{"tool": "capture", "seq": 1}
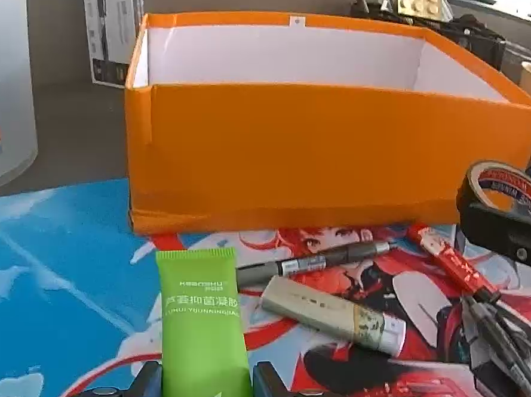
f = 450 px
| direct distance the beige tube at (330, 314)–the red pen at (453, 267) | 10 cm |
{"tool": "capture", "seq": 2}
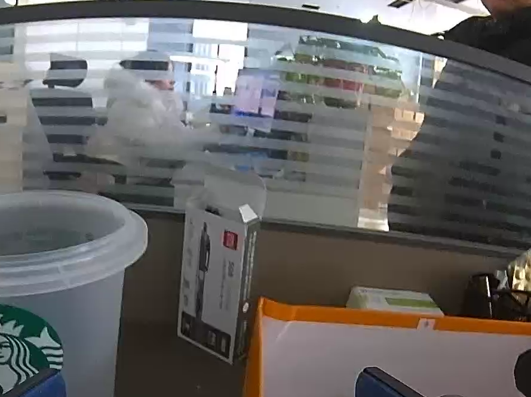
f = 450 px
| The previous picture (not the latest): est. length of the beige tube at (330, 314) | 8 cm |
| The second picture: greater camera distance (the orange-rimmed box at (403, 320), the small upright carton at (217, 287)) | the small upright carton |
